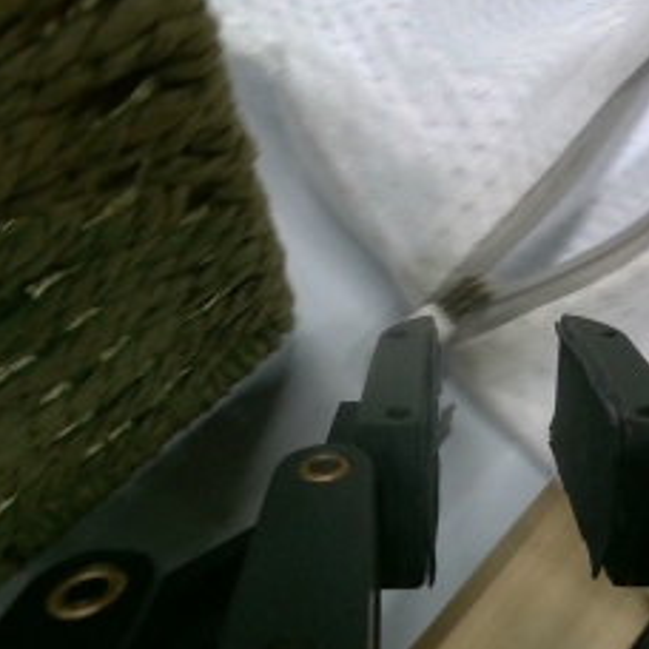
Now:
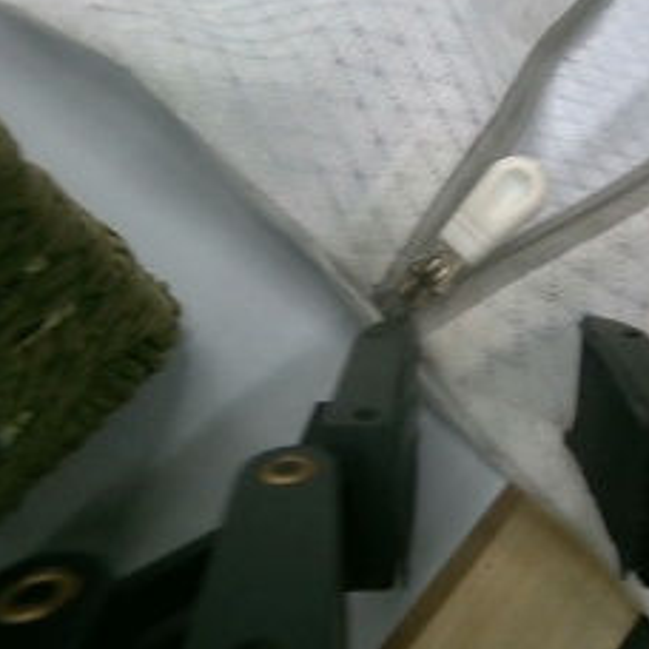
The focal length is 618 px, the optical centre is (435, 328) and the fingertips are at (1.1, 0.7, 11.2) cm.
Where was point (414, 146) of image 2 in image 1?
[482, 183]
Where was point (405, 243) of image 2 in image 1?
[461, 263]
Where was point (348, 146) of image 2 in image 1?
[434, 178]
